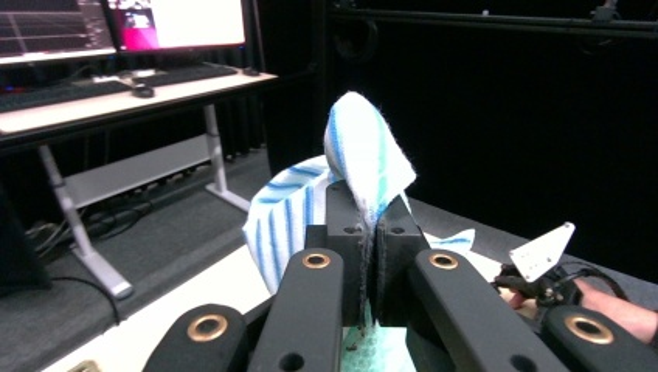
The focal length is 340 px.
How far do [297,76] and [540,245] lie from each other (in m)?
1.339

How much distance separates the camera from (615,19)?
39.17 inches

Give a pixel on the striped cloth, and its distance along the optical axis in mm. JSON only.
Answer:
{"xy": [365, 158], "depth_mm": 96}

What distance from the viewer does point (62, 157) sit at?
1.594 metres

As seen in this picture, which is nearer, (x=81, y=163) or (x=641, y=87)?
(x=641, y=87)

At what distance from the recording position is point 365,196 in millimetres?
92

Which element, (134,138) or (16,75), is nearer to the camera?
(16,75)

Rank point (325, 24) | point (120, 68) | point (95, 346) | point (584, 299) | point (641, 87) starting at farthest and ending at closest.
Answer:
point (120, 68)
point (325, 24)
point (641, 87)
point (95, 346)
point (584, 299)

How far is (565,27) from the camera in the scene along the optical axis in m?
1.047

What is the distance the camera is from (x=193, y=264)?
156.7 centimetres

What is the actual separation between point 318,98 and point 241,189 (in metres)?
0.827

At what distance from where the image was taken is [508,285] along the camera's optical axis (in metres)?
0.493

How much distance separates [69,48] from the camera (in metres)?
1.331

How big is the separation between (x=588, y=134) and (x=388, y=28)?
87.2 cm

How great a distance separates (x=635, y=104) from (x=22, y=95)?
6.707 ft

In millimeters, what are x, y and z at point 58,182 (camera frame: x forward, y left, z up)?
(1373, 1114, 17)

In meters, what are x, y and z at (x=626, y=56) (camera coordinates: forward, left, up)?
(1.054, -0.935, 0.409)

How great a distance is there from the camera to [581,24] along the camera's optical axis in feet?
3.347
